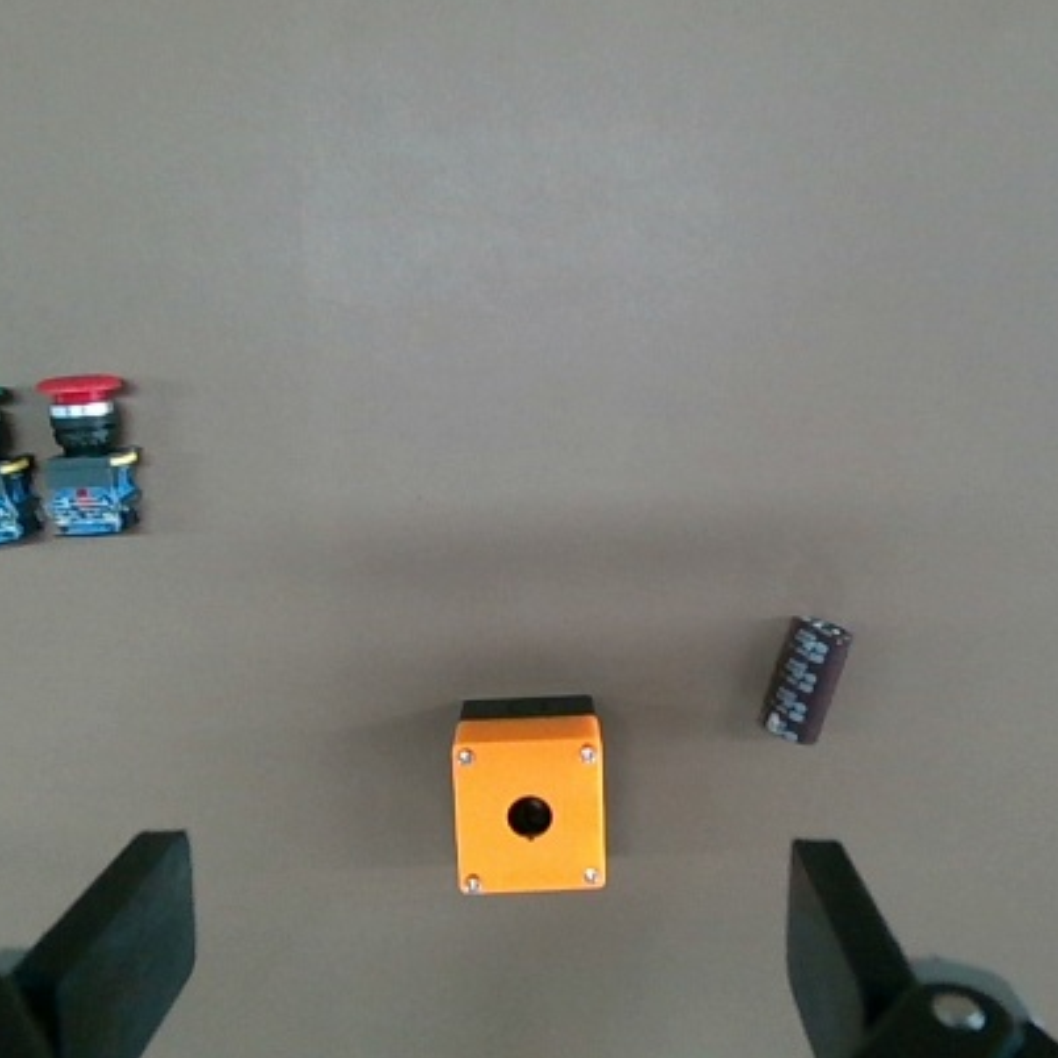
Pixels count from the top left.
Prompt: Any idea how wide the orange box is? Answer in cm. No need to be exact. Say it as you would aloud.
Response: seven centimetres

